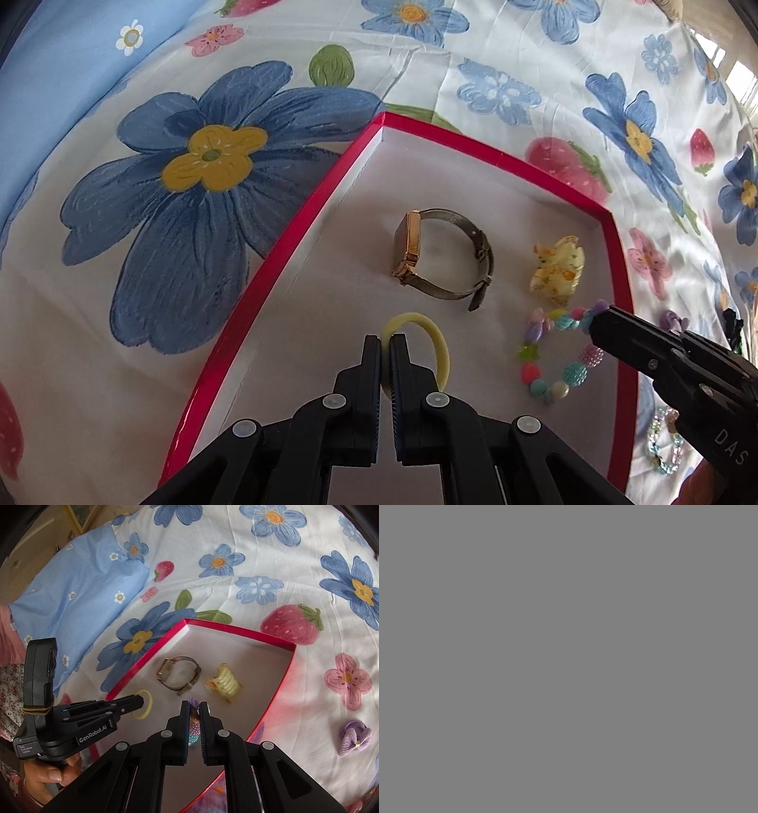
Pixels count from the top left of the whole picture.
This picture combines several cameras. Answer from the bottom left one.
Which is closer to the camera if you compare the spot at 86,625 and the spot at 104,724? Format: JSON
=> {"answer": "spot at 104,724"}
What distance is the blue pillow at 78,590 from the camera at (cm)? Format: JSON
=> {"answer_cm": 46.4}
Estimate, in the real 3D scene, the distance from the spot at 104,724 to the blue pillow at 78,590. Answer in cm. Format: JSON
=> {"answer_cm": 71.8}
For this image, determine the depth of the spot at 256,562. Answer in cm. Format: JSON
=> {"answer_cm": 28.5}
